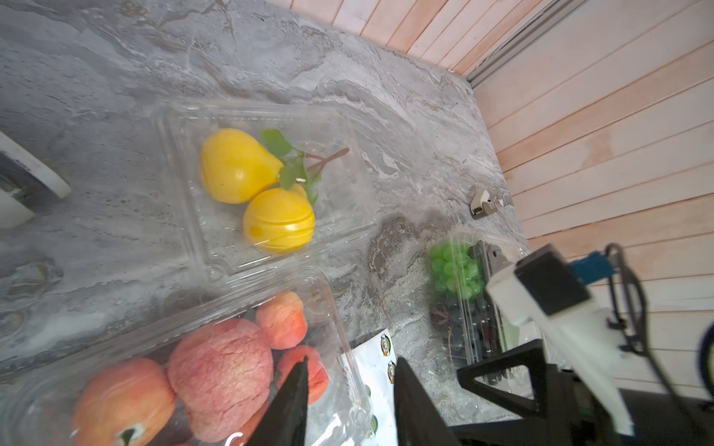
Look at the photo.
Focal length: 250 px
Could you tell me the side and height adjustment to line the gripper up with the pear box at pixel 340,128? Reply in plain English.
Move 14mm to the left and 48mm up.
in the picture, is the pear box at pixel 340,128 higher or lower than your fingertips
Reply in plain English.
The pear box at pixel 340,128 is higher in the picture.
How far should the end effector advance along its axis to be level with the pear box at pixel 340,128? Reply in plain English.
Close to 302mm.
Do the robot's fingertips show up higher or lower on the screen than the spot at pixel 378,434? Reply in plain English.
The robot's fingertips are higher in the photo.
